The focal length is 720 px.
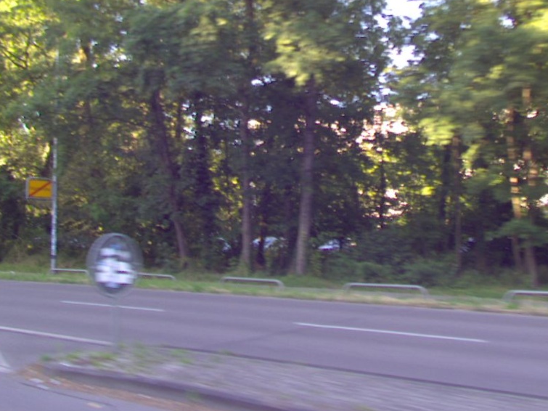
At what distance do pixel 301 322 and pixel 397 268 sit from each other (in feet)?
30.1

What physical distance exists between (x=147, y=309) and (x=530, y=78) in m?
8.57

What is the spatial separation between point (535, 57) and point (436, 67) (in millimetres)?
5111

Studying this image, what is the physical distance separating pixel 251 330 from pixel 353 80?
39.5ft

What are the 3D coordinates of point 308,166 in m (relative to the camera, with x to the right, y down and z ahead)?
(1.00, -1.10, 21.27)

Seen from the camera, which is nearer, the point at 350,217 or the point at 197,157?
the point at 197,157

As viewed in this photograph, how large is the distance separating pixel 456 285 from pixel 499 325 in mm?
8243

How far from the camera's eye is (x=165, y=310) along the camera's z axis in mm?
13669

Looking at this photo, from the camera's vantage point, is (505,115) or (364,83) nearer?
(505,115)

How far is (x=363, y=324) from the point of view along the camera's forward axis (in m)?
11.3

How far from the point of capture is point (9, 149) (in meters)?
29.3

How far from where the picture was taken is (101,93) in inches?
817

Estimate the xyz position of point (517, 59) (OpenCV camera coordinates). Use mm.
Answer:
(5401, -3115, 15990)

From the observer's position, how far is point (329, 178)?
2495cm

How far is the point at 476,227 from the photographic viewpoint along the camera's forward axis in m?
30.0

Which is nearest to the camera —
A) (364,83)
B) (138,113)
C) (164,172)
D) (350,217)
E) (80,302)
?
(80,302)

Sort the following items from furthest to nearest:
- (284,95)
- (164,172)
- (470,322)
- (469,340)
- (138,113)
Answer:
(138,113)
(164,172)
(284,95)
(470,322)
(469,340)

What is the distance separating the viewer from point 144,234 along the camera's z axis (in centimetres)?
2996

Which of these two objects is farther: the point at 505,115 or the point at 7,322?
the point at 505,115

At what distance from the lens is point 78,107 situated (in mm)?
20446

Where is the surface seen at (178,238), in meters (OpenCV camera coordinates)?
(-3.83, 1.32, 29.32)

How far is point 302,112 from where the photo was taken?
22629 mm

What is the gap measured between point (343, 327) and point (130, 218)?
1628 centimetres
